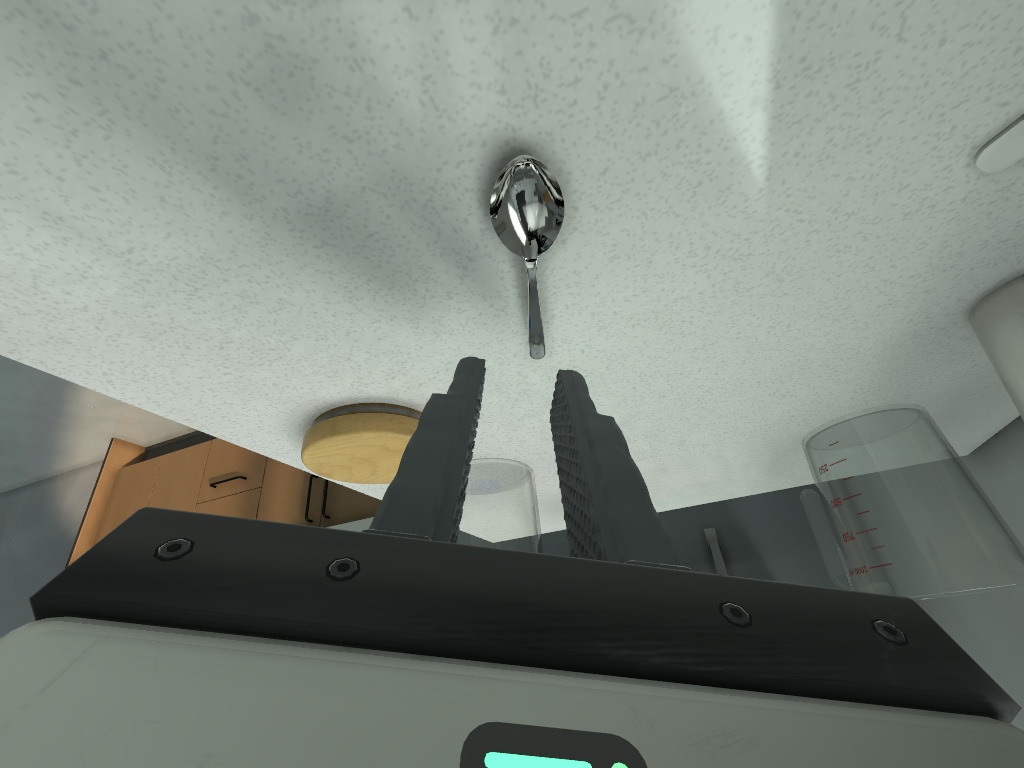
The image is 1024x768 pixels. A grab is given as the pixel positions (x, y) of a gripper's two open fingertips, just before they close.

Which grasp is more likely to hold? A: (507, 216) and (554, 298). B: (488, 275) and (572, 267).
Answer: B

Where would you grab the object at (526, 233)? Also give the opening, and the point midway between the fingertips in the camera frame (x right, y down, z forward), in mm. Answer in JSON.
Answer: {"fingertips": [[500, 270], [562, 256]], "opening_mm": 28, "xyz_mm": [9, -55, 214]}

